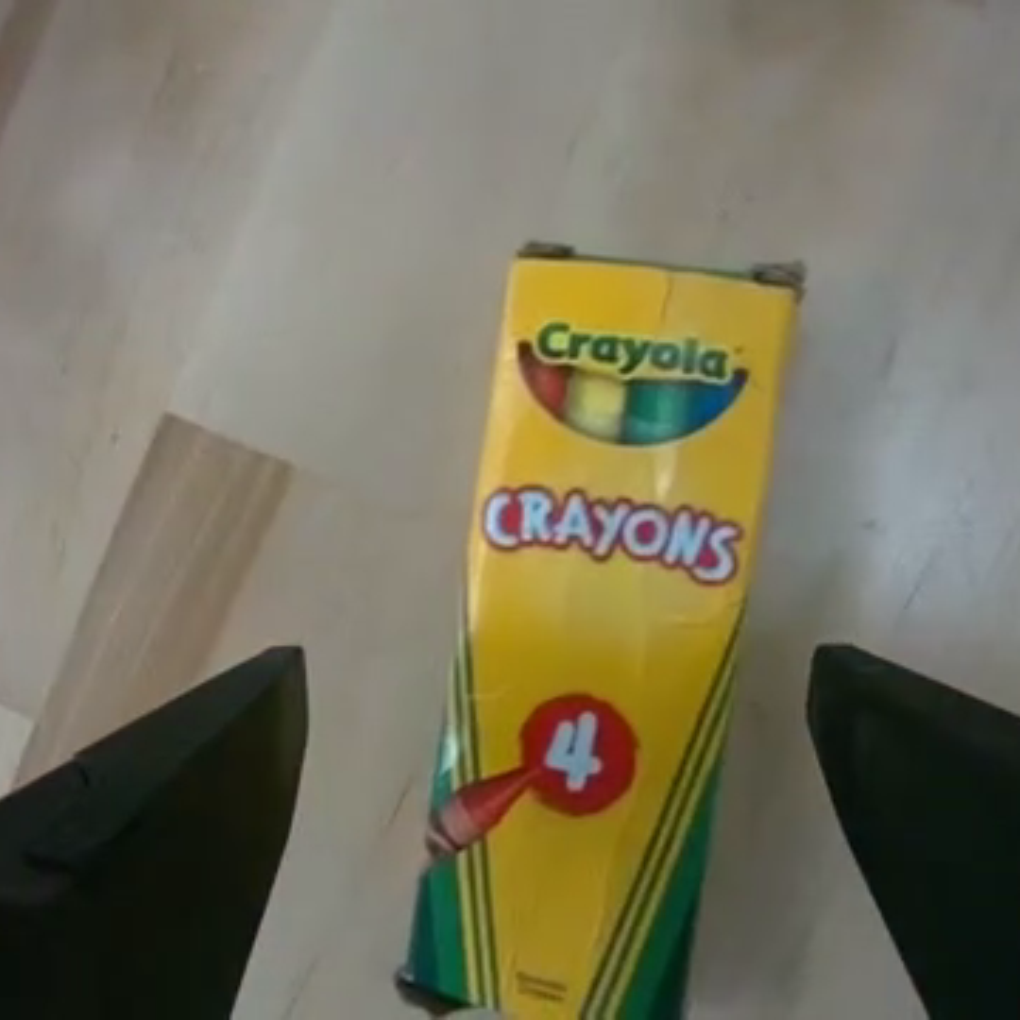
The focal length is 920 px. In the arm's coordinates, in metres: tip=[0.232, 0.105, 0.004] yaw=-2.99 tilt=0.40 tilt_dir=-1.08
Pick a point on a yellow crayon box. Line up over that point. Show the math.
Yellow crayon box: at (616, 610)
Going straight down, the gripper lands at: (567, 673)
Offset right in the image ≈ 0.005 m
Offset up in the image ≈ 0.008 m
Image right, in the arm's axes = (cos(yaw), sin(yaw)) = (cos(-2.99), sin(-2.99)) = (-0.989, -0.151)
Image up, in the arm's axes = (-sin(yaw), cos(yaw)) = (0.151, -0.989)
Move = offset right * image right + offset up * image up = 0.005 * (-0.989, -0.151) + 0.008 * (0.151, -0.989) = (-0.004, -0.009) m
New position = tip + move = (0.232, 0.105) + (-0.004, -0.009) = (0.228, 0.096) m
Distance to move = sqrt((-0.004)^2 + (-0.009)^2) = 0.010 m
Lined up before the move (within 0.02 m)? 0.010 < 0.02, so yes
